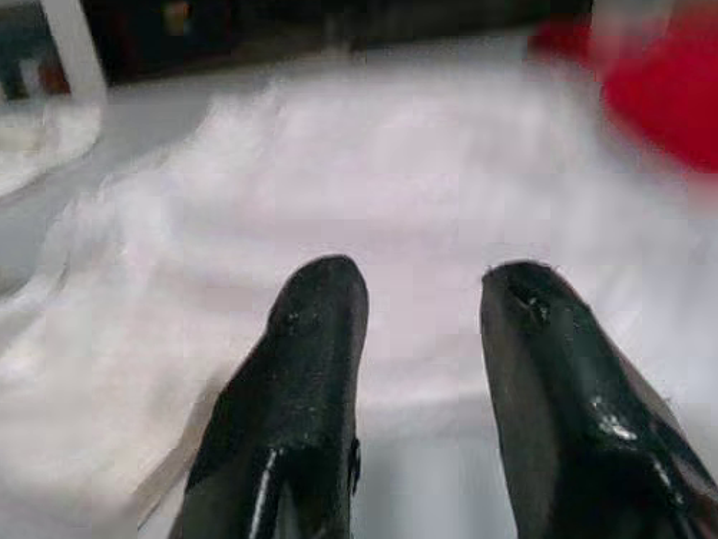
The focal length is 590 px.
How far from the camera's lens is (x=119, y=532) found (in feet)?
0.61

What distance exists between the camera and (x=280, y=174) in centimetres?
44.2

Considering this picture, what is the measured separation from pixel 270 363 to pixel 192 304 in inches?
9.02

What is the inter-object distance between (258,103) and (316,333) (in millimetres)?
569

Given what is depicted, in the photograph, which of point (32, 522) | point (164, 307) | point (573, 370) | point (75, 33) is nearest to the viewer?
point (573, 370)

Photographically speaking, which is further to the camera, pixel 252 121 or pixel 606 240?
pixel 252 121

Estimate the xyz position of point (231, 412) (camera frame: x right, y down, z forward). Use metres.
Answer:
(-0.014, 0.016, 0.066)

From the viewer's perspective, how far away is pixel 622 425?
6.1 centimetres

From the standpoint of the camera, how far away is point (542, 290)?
0.08 meters

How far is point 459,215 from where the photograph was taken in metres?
0.36

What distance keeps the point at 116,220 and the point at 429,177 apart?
8.45 inches

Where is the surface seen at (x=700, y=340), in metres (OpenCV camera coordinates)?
(0.142, 0.030, 0.238)

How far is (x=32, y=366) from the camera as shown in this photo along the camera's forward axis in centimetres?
25.4

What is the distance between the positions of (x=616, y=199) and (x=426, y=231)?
12.7 centimetres

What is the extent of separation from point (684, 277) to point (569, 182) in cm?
13.0

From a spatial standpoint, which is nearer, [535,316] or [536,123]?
[535,316]

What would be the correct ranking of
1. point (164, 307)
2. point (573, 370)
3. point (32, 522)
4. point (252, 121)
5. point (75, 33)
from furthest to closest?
point (75, 33) > point (252, 121) > point (164, 307) > point (32, 522) > point (573, 370)

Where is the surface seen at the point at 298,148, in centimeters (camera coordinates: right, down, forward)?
(-5.0, -10.2, 48.9)

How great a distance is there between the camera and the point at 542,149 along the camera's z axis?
447 millimetres

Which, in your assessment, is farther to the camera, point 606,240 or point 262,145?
point 262,145

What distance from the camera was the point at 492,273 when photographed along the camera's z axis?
0.09 metres

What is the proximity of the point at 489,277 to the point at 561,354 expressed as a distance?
27 millimetres

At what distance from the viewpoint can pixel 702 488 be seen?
0.199 ft
